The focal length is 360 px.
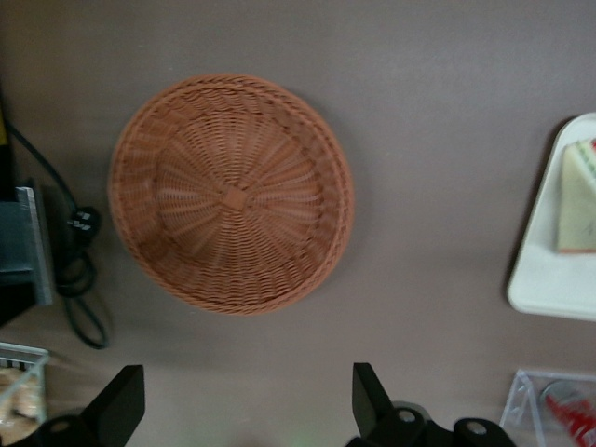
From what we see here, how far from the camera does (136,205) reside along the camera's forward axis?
450 mm

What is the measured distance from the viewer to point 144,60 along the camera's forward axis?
439mm

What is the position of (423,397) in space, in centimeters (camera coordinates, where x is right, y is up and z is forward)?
(19.1, -26.3, 55.9)

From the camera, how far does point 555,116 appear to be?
1.423 ft

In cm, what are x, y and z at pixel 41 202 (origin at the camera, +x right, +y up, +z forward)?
(-31.1, 3.1, 43.1)

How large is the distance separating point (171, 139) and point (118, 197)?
0.314 ft

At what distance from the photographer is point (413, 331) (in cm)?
52.7

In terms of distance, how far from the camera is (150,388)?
579mm

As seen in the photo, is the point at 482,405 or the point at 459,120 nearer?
the point at 459,120

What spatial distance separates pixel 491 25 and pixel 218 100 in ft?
1.06

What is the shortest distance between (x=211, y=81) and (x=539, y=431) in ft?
2.28

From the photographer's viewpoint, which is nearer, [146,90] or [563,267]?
[146,90]

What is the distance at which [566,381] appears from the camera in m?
0.54

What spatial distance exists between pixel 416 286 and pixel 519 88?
0.28 meters

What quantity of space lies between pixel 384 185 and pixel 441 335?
242 millimetres

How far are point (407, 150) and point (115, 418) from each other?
0.42 m

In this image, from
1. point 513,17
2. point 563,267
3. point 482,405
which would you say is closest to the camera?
point 513,17

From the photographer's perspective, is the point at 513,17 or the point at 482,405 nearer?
the point at 513,17

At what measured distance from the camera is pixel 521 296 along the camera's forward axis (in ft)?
1.64

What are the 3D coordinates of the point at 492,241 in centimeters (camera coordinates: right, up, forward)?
(25.7, -1.8, 48.2)

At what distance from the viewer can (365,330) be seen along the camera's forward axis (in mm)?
530

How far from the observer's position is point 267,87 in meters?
0.40

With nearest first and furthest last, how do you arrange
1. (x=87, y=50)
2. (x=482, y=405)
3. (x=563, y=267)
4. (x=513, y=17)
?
(x=513, y=17), (x=87, y=50), (x=563, y=267), (x=482, y=405)
